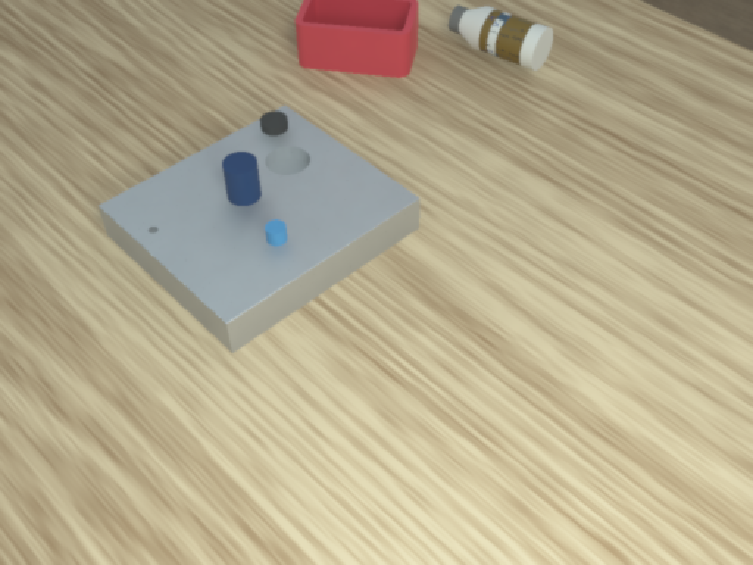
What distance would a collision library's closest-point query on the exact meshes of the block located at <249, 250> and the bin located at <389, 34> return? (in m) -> 0.119 metres
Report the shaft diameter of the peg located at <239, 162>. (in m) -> 0.031 metres
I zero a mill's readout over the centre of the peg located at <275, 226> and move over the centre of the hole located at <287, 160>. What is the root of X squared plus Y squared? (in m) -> 0.105 metres
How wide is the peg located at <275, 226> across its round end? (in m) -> 0.018 metres
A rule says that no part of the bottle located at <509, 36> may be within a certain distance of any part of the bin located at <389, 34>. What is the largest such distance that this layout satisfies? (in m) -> 0.034 metres
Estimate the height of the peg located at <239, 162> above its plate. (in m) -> 0.037 metres
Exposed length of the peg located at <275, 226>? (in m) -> 0.014 metres
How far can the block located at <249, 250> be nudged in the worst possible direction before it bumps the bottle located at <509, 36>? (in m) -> 0.238 metres
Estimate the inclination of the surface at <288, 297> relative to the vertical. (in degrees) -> 0 deg
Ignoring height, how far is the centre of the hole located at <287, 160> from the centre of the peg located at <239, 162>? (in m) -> 0.060 metres
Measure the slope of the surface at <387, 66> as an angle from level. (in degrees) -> 90 deg
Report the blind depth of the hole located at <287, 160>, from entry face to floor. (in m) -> 0.015 metres
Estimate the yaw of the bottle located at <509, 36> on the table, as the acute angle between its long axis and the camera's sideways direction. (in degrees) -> 35 deg
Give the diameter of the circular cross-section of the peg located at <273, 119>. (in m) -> 0.027 metres
